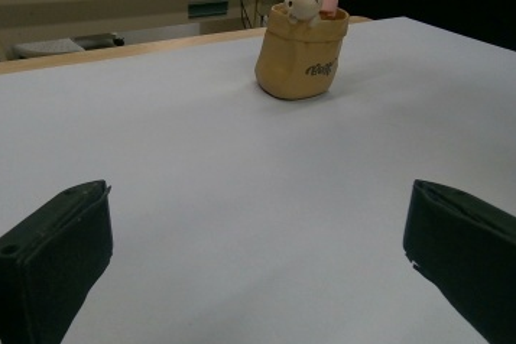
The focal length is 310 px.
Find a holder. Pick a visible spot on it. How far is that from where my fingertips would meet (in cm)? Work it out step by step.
Where the fingertips would meet: at (249, 194), depth ≈ 11.4 cm
Holder: at (302, 58), depth ≈ 29.4 cm
Ahead = object depth - fingertip depth = 29.4 - 11.4 = 18.0 cm
Right of the fingertips ≈ 6.5 cm
Down from the fingertips ≈ -11.6 cm
Straight-line distance = √(ahead² + right² + down²) = √(18.0² + 6.5² + (-11.6)²) = 22.4 cm
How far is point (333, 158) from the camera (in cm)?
25.4
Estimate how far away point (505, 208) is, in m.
0.220
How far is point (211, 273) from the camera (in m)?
0.169
